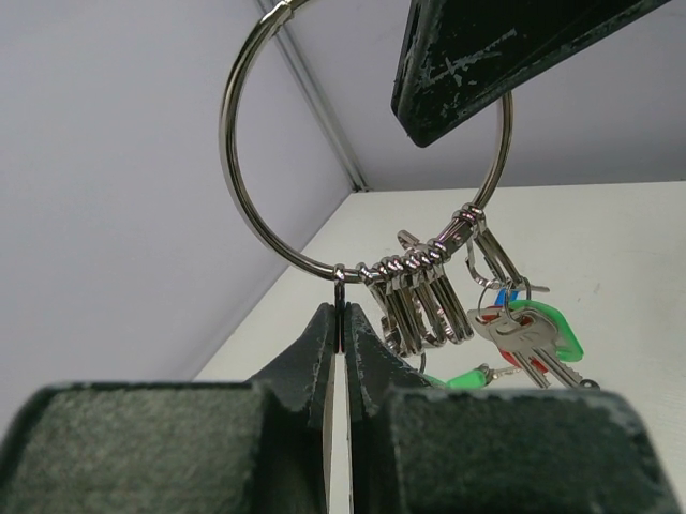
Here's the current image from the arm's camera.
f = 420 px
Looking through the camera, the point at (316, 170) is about 0.913 m away.
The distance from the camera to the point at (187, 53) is 0.683 m.
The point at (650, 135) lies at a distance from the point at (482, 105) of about 0.610 m.
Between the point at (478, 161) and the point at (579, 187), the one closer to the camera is the point at (579, 187).
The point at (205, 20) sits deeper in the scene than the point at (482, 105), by 0.585 m.
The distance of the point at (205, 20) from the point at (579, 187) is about 0.662 m.
